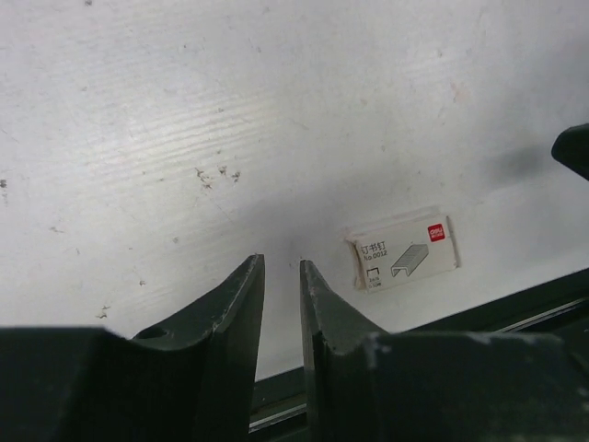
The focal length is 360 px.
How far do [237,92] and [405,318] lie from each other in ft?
0.515

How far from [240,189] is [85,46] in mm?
102

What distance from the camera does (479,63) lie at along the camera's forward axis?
0.199 m

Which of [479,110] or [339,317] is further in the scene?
[479,110]

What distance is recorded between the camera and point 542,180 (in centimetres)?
21.2

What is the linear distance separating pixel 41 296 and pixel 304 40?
0.624ft

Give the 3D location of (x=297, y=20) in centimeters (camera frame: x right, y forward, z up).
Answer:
(0.3, 18.5, 10.5)

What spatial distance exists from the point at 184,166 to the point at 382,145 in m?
0.106

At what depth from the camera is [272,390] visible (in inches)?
8.19

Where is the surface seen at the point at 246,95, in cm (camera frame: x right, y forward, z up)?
(-2.4, 18.6, 6.7)

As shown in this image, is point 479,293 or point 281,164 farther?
point 479,293

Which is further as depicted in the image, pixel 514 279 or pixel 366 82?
pixel 514 279

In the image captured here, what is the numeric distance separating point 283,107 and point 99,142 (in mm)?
95

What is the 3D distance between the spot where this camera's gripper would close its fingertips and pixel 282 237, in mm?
49

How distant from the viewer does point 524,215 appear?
0.213m

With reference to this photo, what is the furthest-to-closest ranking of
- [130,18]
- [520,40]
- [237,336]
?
1. [520,40]
2. [130,18]
3. [237,336]

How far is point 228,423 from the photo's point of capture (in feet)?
0.246

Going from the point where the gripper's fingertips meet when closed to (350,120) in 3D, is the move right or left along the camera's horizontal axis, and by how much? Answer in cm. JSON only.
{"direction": "right", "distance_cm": 3.6}

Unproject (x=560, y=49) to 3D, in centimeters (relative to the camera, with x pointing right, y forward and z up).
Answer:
(15.2, 20.4, 10.0)

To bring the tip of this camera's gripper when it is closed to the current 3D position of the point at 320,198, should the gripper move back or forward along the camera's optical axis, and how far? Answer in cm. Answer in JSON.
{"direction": "forward", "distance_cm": 4.8}

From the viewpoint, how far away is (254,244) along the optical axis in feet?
0.642

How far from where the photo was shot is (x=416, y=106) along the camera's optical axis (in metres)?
0.198

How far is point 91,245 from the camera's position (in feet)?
0.608

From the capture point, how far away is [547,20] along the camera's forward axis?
0.659 feet

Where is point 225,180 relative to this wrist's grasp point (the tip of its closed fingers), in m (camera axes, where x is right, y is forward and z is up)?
(-0.030, 0.041, 0.040)

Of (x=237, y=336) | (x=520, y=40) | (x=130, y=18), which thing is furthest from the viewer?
(x=520, y=40)

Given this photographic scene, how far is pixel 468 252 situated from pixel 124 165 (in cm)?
19.7
